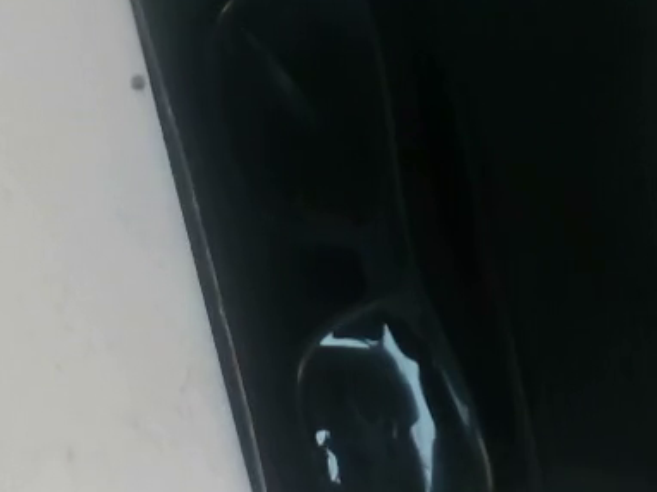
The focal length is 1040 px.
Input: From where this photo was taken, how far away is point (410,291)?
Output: 9.2 inches.
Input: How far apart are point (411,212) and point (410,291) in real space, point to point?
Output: 0.7 inches.
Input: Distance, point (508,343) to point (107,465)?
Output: 4.1 inches.
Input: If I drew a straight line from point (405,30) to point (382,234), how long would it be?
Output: 1.8 inches.
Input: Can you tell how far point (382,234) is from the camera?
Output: 9.2 inches.
